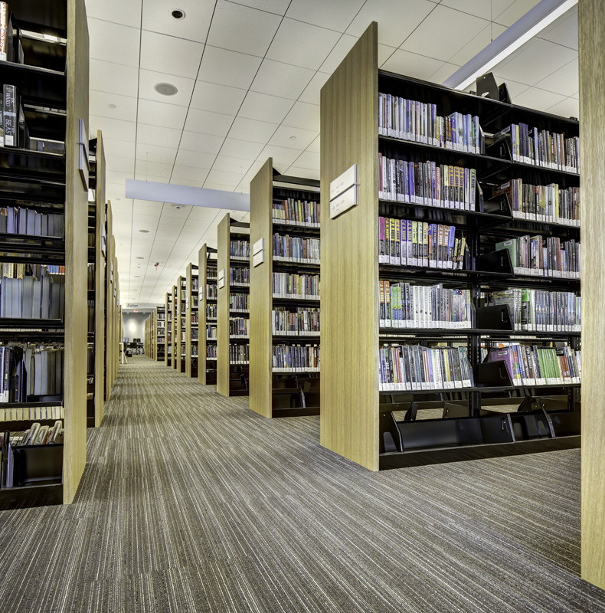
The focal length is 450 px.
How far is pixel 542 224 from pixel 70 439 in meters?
3.40

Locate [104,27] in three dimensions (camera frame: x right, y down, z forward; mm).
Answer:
(-1699, -2396, 3867)

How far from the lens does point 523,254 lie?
3346 mm

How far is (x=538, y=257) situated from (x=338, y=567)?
2.80m

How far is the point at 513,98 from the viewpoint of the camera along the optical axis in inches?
198

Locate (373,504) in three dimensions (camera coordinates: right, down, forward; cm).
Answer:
(34, 94, 215)

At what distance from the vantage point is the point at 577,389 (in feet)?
12.2

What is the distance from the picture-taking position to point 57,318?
237 centimetres

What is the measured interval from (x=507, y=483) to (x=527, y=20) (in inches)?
127

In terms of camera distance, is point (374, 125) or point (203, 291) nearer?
point (374, 125)

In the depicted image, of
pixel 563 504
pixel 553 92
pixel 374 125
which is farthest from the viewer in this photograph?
pixel 553 92

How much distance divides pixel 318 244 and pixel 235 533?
3.56m

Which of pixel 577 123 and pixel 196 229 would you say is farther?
pixel 196 229

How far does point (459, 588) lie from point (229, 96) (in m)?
4.98

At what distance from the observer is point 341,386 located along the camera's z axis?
3.07 m

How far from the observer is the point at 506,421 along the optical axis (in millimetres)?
3092

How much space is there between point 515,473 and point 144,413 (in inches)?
151

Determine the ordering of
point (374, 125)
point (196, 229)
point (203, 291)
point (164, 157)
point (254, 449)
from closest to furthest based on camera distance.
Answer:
point (374, 125) < point (254, 449) < point (164, 157) < point (203, 291) < point (196, 229)

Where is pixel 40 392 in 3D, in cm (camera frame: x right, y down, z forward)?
(-133, 44, 228)

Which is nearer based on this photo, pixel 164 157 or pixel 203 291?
pixel 164 157

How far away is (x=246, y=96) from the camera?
4.98m

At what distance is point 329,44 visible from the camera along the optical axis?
4125 mm

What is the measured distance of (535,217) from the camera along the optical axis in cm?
336
